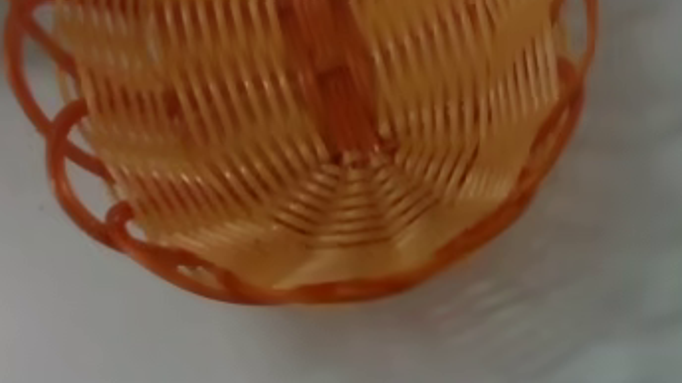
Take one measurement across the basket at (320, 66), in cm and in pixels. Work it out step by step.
Actual size ≈ 13.3 cm
Edges: (6, 25), (595, 25)
Apparent size = 595 - 6 = 589 px
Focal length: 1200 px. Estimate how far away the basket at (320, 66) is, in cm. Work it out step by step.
Depth = focal length × actual size / apparent size = 1200 × 13.3 / 589 = 27.1 cm
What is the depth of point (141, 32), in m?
0.285
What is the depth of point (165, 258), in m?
0.241
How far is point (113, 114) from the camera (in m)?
0.265
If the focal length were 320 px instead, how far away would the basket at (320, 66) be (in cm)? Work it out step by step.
Depth = focal length × actual size / apparent size = 320 × 13.3 / 589 = 7.2 cm
